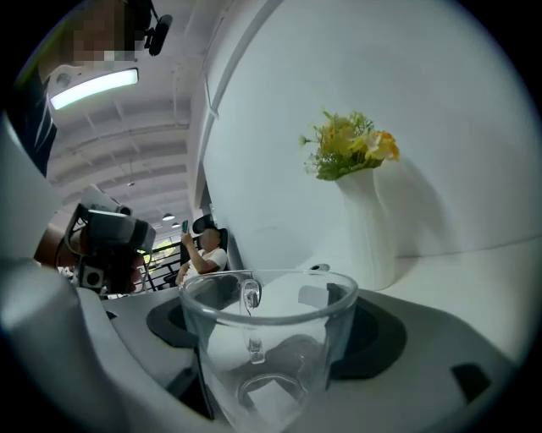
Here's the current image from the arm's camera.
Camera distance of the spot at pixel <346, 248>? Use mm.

380 mm

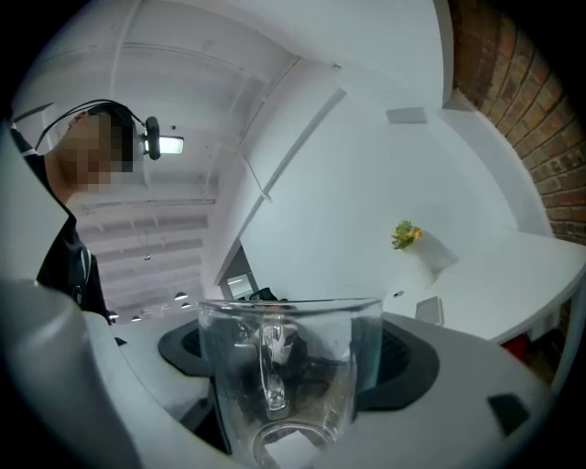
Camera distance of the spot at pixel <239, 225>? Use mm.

1956 mm

